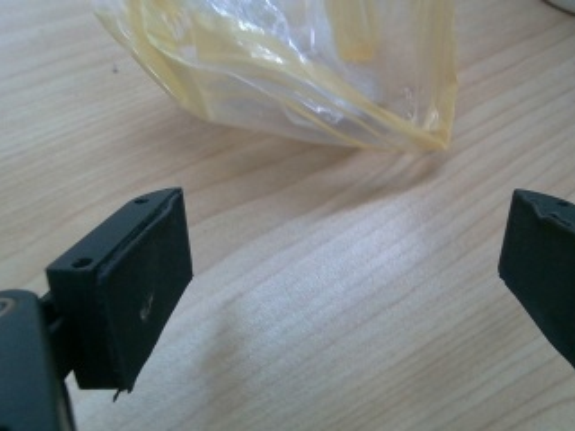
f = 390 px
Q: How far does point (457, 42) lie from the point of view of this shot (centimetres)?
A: 19 centimetres
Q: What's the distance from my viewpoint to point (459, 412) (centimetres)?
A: 11 centimetres
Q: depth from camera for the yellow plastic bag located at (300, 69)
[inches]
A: 5 inches
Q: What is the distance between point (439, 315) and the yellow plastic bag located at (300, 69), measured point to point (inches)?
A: 4 inches
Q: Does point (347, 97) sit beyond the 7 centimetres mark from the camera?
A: yes
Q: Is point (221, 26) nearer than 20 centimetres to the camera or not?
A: yes
